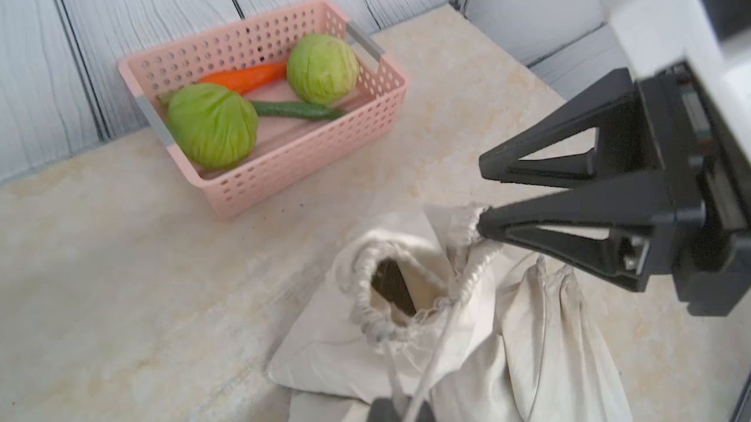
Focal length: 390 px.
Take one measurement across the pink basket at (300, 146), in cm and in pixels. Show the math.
Actual size ≈ 21.4 cm
Opposite edges: (234, 22), (316, 170)
Size in pixels = sqrt((316 - 234)^2 + (170 - 22)^2) = 169 px
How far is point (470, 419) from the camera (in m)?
0.32
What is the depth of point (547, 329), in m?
0.34
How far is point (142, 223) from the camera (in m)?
0.42
